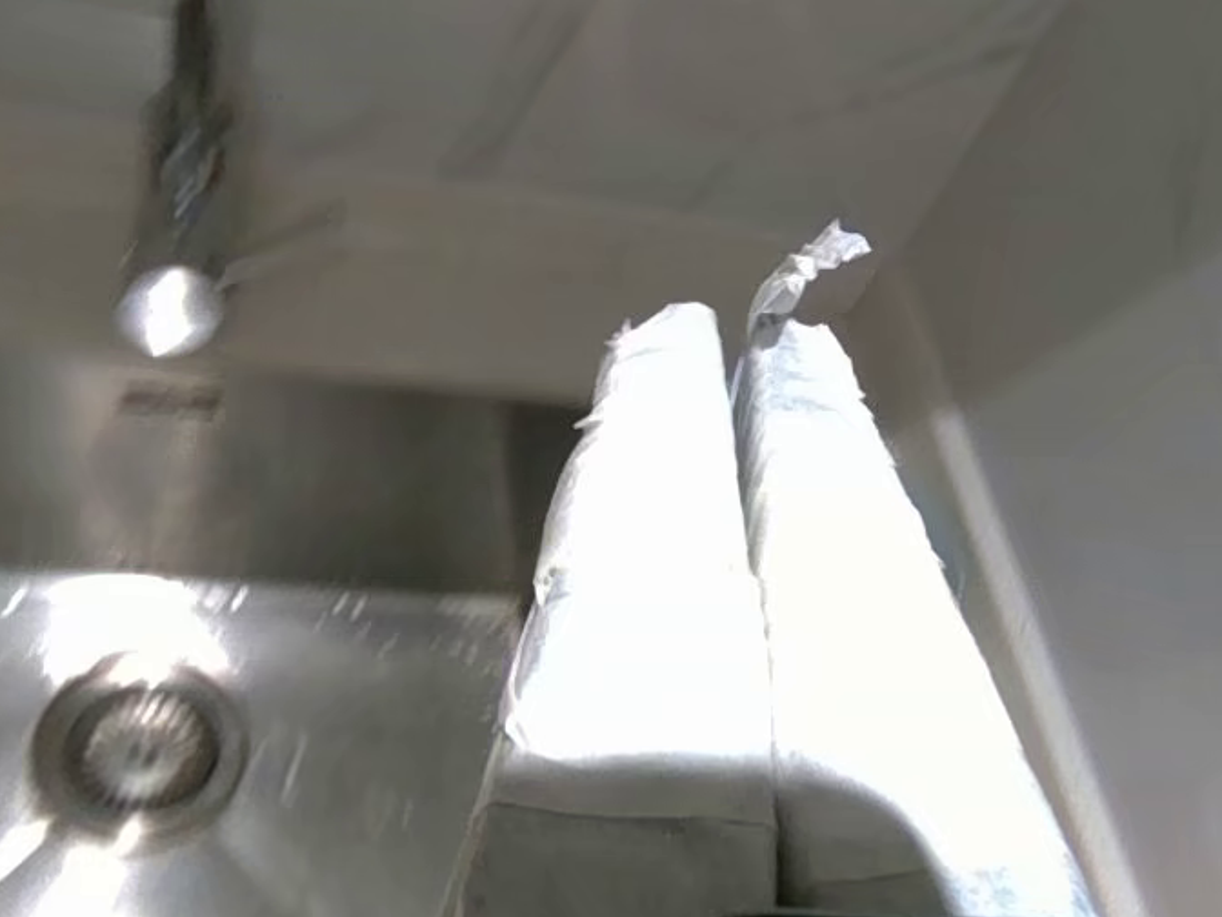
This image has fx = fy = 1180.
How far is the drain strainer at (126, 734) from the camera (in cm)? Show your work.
True size ≈ 11.1 cm
Edge pixels: (89, 672), (183, 828)
Size in the image = √((183 − 89)² + (828 − 672)²) = 182 px
Distance from the camera = focal length × true size ÷ size in the image = 1180 × 11.1 ÷ 182 = 72.0 cm
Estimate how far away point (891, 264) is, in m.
0.710
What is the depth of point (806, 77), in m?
0.584
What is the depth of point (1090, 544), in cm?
55.1
